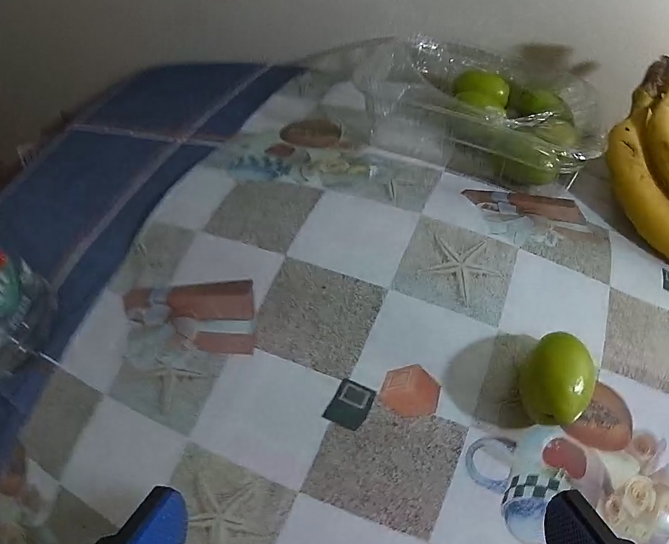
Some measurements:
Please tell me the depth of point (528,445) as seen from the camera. Point (528,445) sits about 7.5 in away.
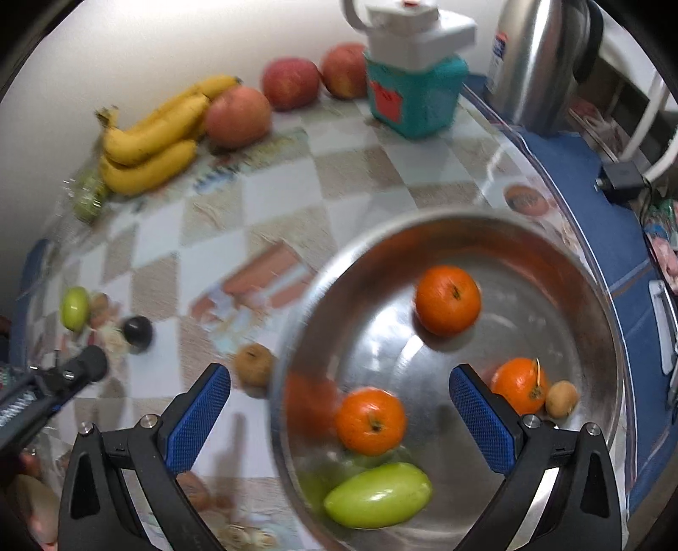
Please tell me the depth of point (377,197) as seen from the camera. Point (377,197) sits about 7.6 in away.
